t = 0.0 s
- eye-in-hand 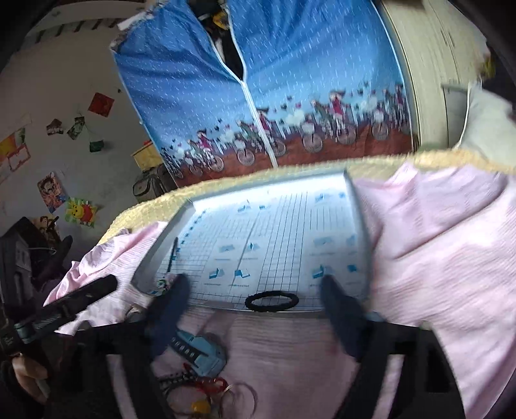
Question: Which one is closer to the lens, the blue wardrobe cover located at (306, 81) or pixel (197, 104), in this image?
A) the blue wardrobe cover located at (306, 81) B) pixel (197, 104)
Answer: A) the blue wardrobe cover located at (306, 81)

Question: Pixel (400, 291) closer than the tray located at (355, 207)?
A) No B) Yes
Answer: B) Yes

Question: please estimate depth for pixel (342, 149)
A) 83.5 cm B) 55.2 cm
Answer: A) 83.5 cm

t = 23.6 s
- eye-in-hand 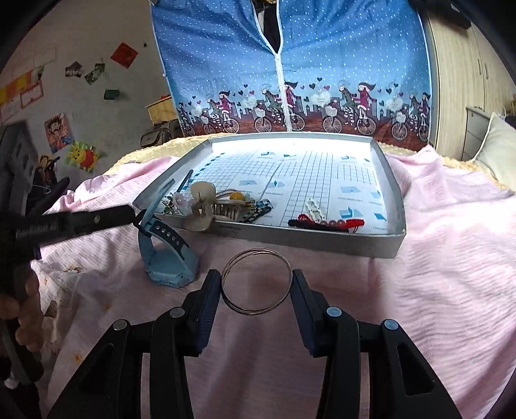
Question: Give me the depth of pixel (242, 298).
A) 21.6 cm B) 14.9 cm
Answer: B) 14.9 cm

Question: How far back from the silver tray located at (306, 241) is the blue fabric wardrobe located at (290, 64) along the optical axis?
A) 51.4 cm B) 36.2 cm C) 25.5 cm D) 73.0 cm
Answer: A) 51.4 cm

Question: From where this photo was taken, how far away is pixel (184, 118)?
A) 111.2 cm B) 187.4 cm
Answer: A) 111.2 cm

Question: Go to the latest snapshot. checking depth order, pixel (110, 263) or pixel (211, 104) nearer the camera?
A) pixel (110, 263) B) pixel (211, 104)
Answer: A) pixel (110, 263)

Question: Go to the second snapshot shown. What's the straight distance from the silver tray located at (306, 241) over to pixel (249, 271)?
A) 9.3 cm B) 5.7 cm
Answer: B) 5.7 cm

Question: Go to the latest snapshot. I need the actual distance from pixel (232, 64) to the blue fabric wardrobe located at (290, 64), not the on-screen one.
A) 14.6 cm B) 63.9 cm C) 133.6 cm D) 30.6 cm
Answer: D) 30.6 cm

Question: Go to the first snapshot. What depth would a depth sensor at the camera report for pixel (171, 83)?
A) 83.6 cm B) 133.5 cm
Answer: A) 83.6 cm

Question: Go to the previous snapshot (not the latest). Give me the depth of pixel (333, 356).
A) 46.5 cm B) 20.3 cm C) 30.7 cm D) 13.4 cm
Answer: D) 13.4 cm

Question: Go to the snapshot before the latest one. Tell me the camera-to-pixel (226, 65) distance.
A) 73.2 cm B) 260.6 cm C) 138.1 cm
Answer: A) 73.2 cm

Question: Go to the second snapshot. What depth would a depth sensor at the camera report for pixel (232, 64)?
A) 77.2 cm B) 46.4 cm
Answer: A) 77.2 cm

